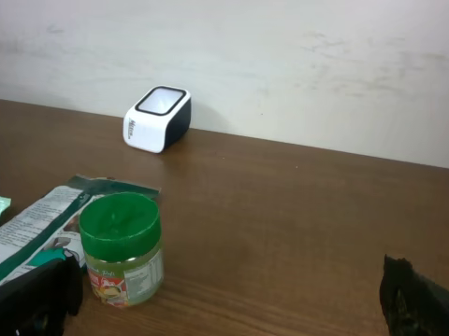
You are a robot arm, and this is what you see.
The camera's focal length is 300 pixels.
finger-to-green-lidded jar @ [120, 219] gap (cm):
18
